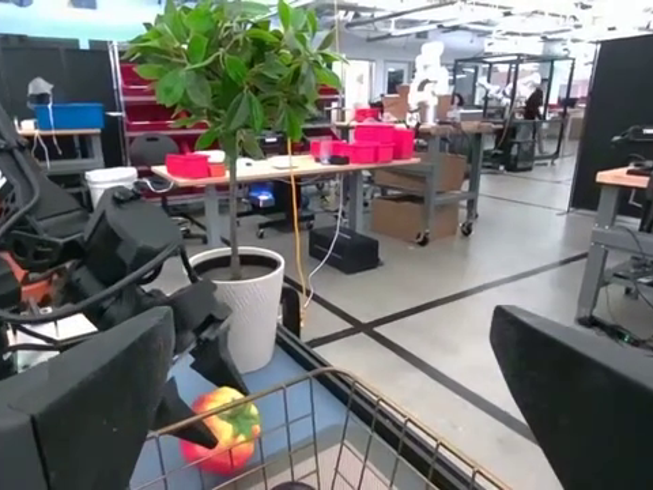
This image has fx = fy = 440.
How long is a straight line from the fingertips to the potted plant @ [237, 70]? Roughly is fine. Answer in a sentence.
The straight-line distance between the gripper tips and the potted plant @ [237, 70] is 39 centimetres.
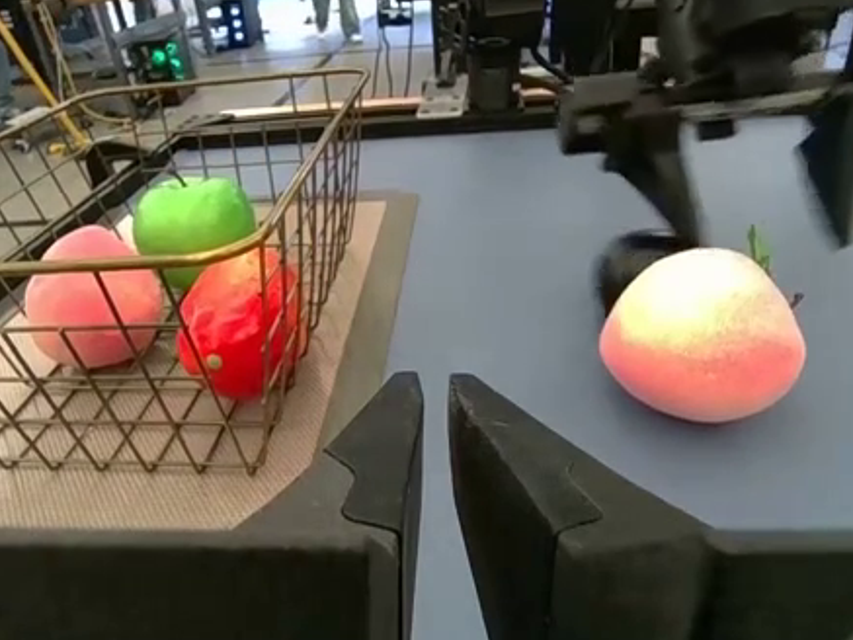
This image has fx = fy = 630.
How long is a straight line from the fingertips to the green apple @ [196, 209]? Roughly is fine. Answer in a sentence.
The straight-line distance between the gripper tips and the green apple @ [196, 209] is 34 centimetres.
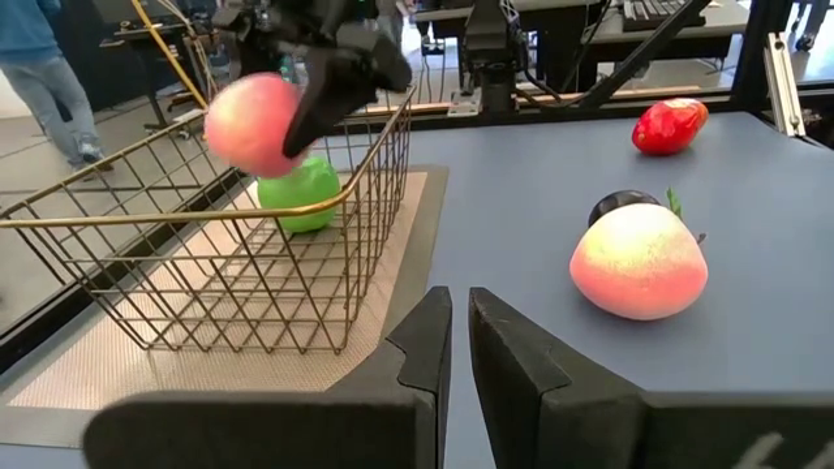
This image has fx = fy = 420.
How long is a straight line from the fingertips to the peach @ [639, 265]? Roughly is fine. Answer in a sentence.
The straight-line distance between the gripper tips and the peach @ [639, 265] is 20 centimetres.
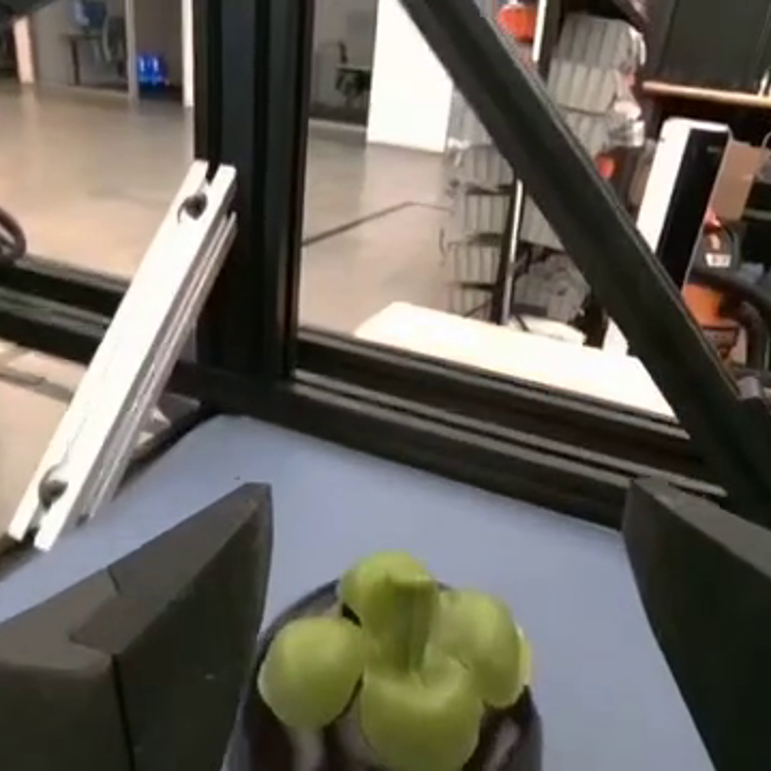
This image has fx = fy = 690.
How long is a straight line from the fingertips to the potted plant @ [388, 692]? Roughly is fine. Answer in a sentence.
The straight-line distance between the gripper tips and the potted plant @ [388, 692] is 3 centimetres.
